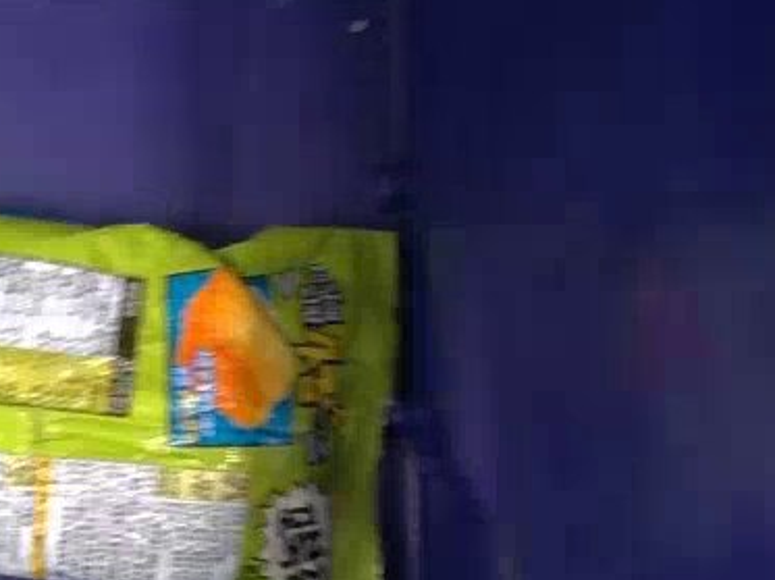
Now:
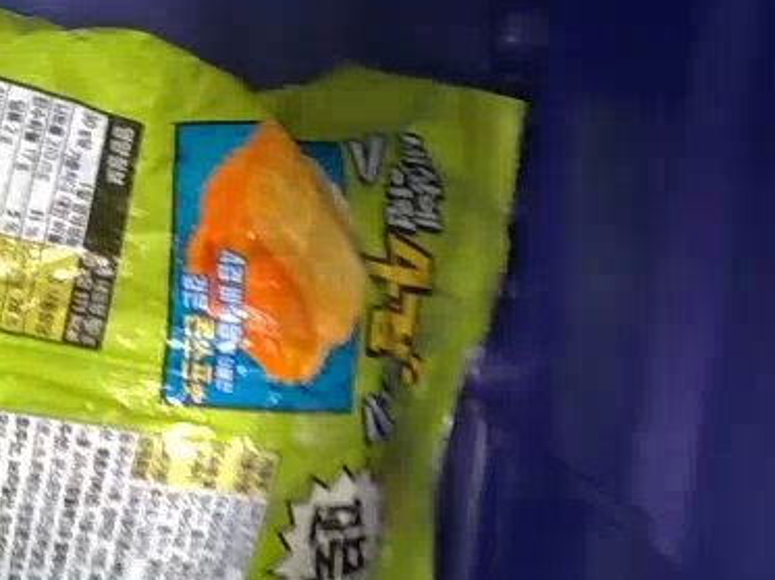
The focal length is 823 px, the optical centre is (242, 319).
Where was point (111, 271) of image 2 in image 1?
[131, 368]
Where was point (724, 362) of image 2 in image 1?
[489, 375]
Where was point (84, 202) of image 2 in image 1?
[113, 329]
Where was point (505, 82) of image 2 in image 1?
[386, 220]
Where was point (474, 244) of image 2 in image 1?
[370, 328]
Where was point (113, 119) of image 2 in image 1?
[127, 278]
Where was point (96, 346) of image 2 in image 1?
[126, 414]
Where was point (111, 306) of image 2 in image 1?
[134, 389]
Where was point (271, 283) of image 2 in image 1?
[230, 366]
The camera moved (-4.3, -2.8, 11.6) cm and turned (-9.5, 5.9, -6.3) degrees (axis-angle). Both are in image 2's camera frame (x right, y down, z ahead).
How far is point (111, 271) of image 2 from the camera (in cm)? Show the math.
In image 1: (131, 368)
Lens distortion: small
Corrected for the turn = (131, 368) rotated by (9.5, -5.9, 6.3) degrees = (45, 213)
Shift in x = 45 - 111 = -66 px
Pixels from centre = 45 - 242 = -197 px
Depth = (focal length · move right - pixels from centre · move ahead) / shift = (823 · (-4.3) - (-197) · 11.6) / (-66) = (-3538.9 - (-2285.2)) / (-66) = -1253.7 / (-66) = 19.0 cm
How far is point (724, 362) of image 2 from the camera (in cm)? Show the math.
In image 1: (489, 375)
Lens distortion: small
Corrected for the turn = (489, 375) rotated by (9.5, -5.9, 6.3) degrees = (399, 260)
Shift in x = 399 - 724 = -325 px
Pixels from centre = 399 - 242 = 157 px
Depth = (focal length · move right - pixels from centre · move ahead) / shift = (823 · (-4.3) - 157 · 11.6) / (-325) = (-3538.9 - 1821.2) / (-325) = -5360.1 / (-325) = 16.5 cm
